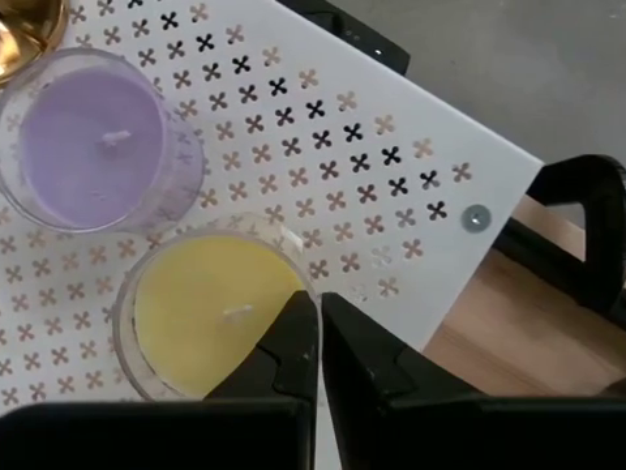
is the spot at x=129, y=52 more distant from the lens than the yellow candle at x=210, y=317
True or false?
Answer:
true
What's the range from the camera to the spot at x=347, y=297?
Answer:
about 152 millimeters
Can you tell me whether the spot at x=273, y=109 or the spot at x=596, y=136 is closer to the camera?
Answer:
the spot at x=273, y=109
